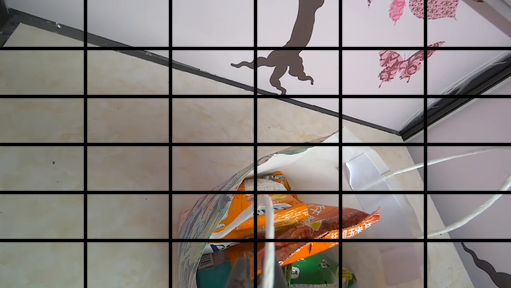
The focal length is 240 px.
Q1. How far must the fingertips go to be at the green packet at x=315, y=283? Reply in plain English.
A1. The gap from the gripper tips to the green packet at x=315, y=283 is around 171 millimetres.

